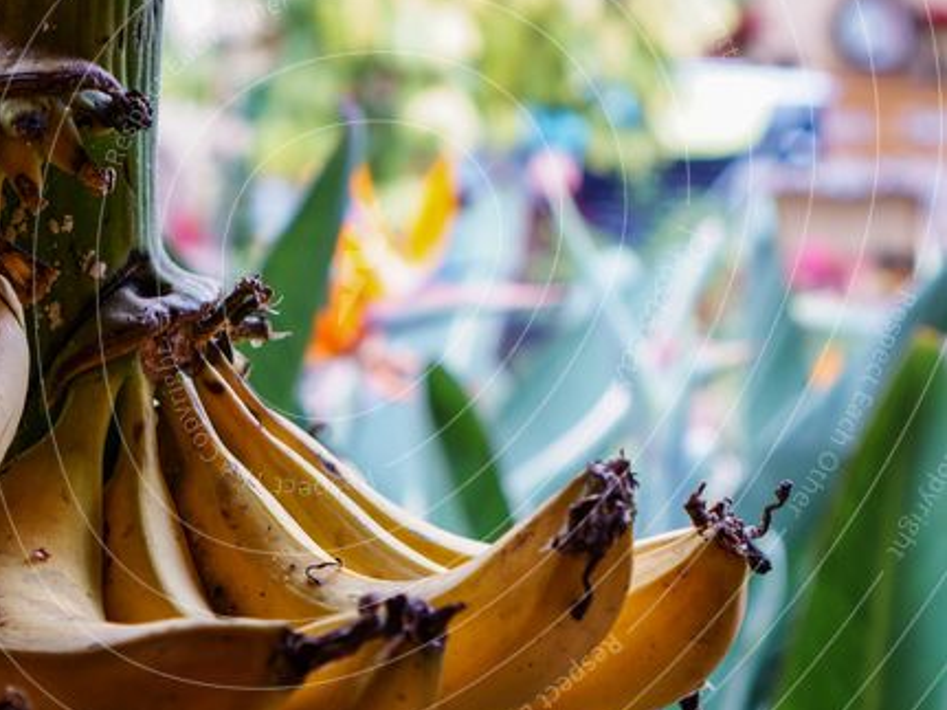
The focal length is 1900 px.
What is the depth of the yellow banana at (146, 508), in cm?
46.9
